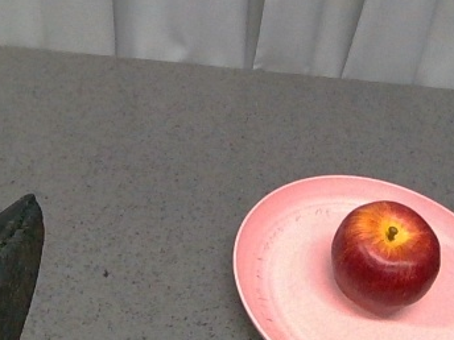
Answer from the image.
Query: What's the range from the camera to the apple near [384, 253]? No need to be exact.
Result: 38 centimetres
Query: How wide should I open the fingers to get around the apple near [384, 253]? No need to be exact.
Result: 8 centimetres
